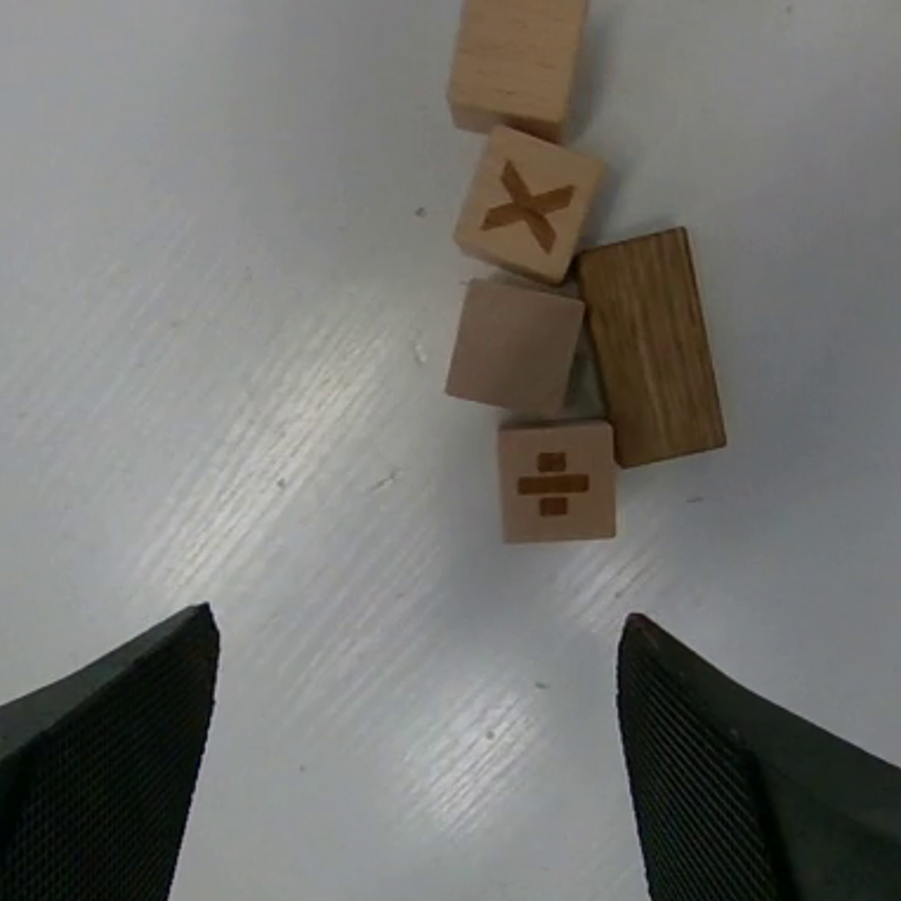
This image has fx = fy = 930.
Query: Distance check: which is farther from the gripper's fingertips, the darker long block at (652,345) or the divide sign?
Result: The darker long block.
Query: In the photo, is the plain cube at (515,345) right or left of the darker long block at (652,345)?
Result: Left.
